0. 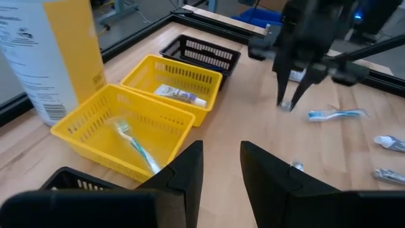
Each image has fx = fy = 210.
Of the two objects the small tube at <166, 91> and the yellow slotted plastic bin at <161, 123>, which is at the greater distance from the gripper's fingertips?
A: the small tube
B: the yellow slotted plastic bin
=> A
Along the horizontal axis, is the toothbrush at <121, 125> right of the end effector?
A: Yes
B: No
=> B
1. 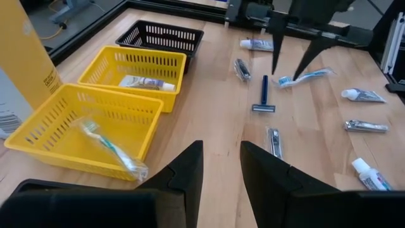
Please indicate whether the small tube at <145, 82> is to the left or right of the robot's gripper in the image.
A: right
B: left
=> B
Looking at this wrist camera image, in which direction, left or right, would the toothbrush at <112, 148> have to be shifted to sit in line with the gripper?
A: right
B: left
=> A
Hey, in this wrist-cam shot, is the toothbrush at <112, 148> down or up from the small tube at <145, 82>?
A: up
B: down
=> B
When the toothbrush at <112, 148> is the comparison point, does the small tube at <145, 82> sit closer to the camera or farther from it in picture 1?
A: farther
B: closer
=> A
